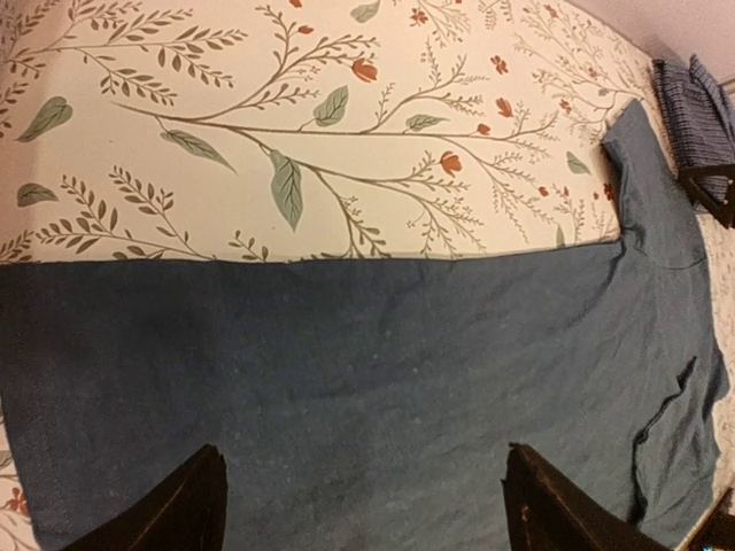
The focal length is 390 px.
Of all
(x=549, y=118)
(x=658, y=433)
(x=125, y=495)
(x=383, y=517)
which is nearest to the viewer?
(x=125, y=495)

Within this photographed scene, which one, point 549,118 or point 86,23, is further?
point 549,118

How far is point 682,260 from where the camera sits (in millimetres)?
342

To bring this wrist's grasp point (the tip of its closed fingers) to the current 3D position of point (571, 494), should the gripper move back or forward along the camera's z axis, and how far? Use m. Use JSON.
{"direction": "back", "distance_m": 0.029}

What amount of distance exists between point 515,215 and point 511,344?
0.082 m

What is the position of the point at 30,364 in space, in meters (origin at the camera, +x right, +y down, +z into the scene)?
(-0.146, 0.041, 0.125)

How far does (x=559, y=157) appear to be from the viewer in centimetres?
26.4

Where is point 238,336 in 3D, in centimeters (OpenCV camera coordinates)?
(-5.5, 2.9, 16.4)

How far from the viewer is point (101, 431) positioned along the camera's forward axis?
0.442ft

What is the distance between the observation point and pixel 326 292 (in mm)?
182

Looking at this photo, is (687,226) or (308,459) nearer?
(308,459)

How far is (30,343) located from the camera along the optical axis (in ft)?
0.414

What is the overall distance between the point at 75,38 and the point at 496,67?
0.275 meters

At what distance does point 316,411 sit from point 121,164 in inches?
5.76

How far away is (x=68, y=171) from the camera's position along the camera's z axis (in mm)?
141

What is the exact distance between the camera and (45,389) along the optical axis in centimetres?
12.7

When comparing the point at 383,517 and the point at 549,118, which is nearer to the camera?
the point at 383,517

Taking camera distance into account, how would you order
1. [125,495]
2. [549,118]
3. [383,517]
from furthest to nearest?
[549,118] → [383,517] → [125,495]

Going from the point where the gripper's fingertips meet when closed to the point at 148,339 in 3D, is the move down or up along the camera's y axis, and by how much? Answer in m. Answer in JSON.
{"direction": "up", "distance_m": 0.022}

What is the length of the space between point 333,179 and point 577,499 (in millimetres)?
169

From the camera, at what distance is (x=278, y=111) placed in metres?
0.184

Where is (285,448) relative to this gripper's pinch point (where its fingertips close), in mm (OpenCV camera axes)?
(-37, 30, 72)

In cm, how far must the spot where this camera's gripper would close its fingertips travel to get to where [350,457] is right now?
9.2

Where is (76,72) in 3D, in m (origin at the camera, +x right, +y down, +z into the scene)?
(-0.146, -0.100, 0.144)

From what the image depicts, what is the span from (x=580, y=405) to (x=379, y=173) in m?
0.213

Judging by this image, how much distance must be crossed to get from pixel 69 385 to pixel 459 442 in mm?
199

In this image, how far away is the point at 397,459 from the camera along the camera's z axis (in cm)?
18.6
